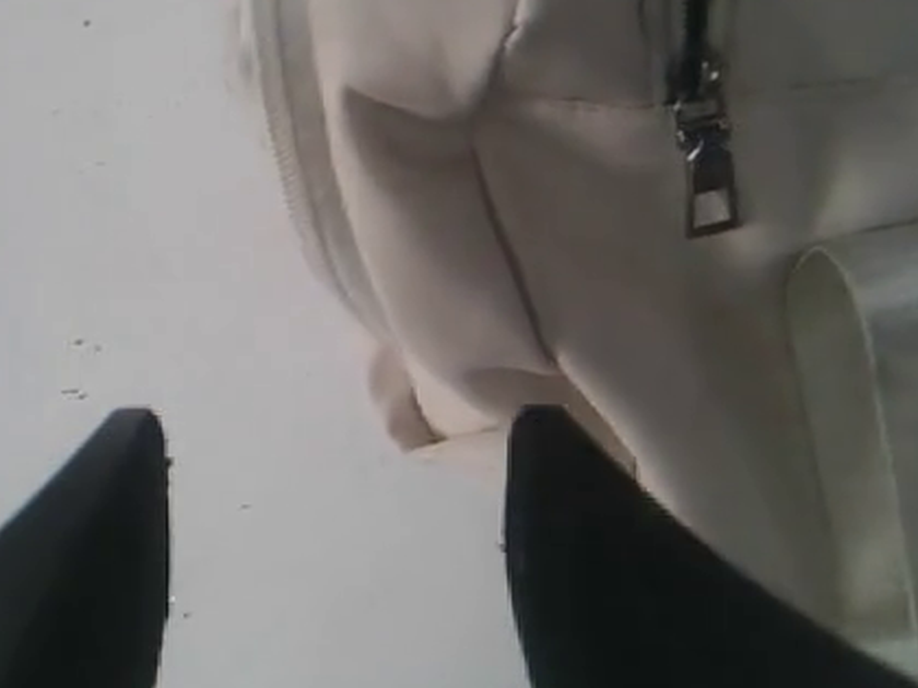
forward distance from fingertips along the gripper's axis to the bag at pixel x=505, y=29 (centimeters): 13.3
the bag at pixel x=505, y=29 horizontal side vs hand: right
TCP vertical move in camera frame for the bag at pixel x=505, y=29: up
